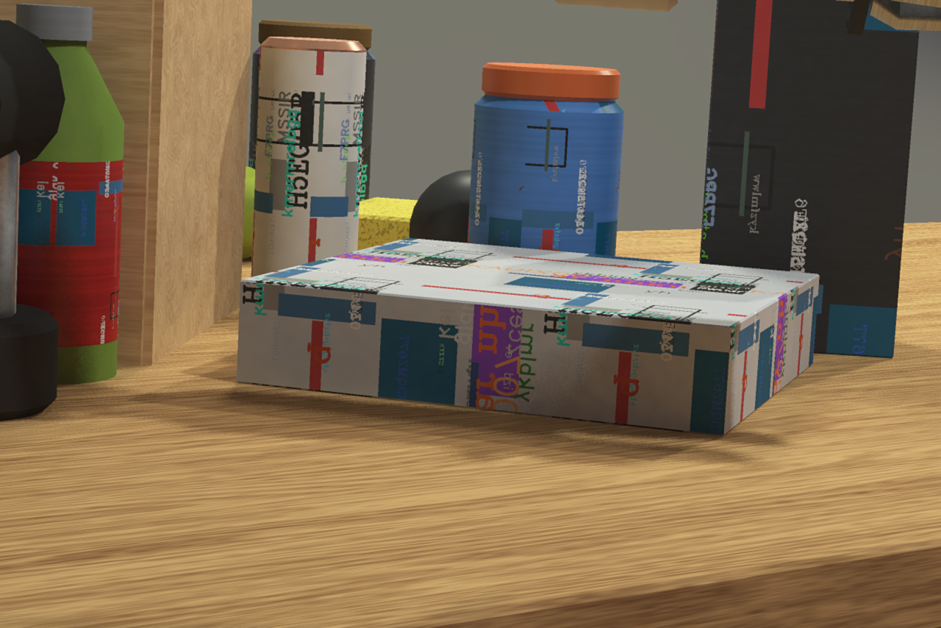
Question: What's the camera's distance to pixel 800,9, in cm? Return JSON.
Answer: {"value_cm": 106.4}

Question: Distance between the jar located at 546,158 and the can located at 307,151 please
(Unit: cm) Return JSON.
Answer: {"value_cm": 12.3}

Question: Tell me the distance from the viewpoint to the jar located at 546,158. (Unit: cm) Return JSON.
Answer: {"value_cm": 108.3}

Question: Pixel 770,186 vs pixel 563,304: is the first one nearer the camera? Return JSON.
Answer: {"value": false}

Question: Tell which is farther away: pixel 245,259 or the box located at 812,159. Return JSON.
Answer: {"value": "pixel 245,259"}

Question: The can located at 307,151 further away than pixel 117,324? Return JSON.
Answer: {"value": true}

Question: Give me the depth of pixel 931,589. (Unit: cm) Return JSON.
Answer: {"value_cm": 71.2}

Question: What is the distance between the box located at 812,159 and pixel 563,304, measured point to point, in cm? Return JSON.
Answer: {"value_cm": 22.8}

